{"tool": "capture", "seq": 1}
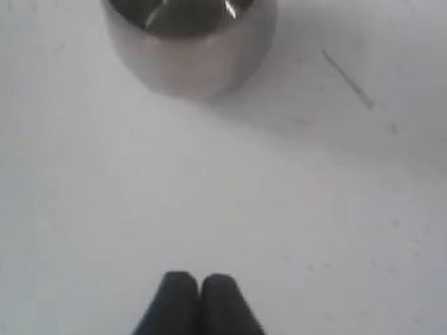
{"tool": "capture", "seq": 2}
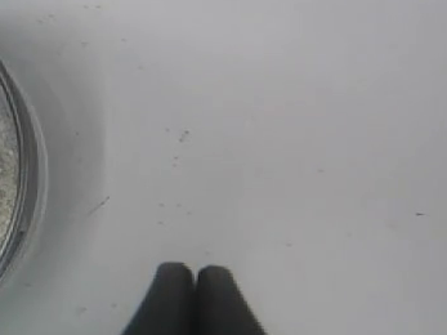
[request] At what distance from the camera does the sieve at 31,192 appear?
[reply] about 359 mm
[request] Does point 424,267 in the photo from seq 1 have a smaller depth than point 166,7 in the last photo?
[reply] yes
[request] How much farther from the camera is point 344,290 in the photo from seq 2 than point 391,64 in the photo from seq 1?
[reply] 86 mm
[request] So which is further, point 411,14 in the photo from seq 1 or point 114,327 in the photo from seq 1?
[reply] point 411,14 in the photo from seq 1
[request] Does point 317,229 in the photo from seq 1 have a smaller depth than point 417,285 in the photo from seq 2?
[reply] yes
